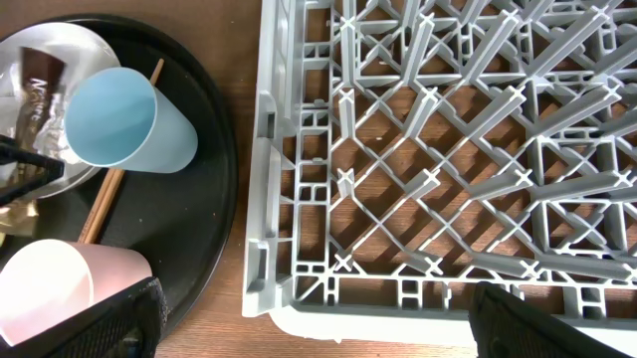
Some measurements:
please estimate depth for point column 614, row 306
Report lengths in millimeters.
252 millimeters.
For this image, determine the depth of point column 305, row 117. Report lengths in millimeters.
299 millimeters.
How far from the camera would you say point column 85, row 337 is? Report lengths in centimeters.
6.4 centimeters.
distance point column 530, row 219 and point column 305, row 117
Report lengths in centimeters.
21.2 centimeters.
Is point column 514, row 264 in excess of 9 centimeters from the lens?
Yep.
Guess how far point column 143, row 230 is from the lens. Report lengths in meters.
0.312 meters.
